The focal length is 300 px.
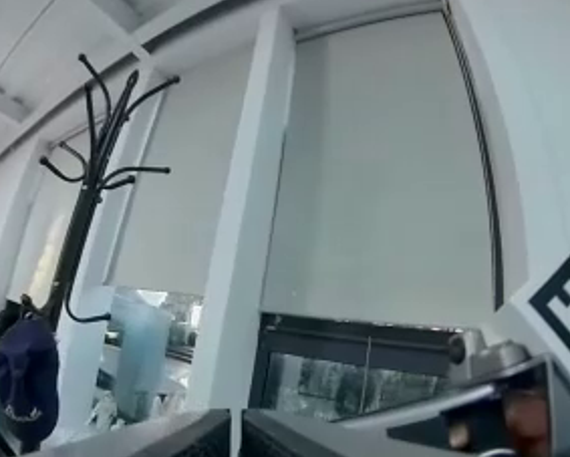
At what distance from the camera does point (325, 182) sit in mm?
1168

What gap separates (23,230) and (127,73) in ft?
5.972

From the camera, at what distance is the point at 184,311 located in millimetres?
1482

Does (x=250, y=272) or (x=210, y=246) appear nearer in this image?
(x=250, y=272)

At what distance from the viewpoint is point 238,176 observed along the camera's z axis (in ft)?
3.540

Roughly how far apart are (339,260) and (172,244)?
74.2 cm

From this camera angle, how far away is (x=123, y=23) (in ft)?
5.316

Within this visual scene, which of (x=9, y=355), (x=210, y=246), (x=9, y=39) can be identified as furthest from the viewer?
(x=9, y=39)

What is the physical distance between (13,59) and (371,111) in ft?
9.906

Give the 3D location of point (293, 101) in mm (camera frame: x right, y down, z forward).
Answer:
(47, -594, 1390)

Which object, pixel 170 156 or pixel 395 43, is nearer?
pixel 395 43

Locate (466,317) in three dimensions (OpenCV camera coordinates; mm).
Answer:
(537, 248, 824)

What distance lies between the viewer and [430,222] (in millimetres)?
968

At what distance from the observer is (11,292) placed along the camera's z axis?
2055 millimetres

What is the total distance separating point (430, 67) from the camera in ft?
3.870

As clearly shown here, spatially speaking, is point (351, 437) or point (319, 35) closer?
point (351, 437)

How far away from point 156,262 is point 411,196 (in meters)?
1.089

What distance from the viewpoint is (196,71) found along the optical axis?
1783mm

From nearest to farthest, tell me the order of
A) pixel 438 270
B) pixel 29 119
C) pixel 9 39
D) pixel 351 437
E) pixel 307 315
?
pixel 351 437 → pixel 438 270 → pixel 307 315 → pixel 9 39 → pixel 29 119

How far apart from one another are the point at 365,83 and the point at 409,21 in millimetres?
456

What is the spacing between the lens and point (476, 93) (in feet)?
3.440

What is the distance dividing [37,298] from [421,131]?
103.60 inches

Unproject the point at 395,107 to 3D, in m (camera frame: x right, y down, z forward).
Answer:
(0.444, -0.479, 1.171)
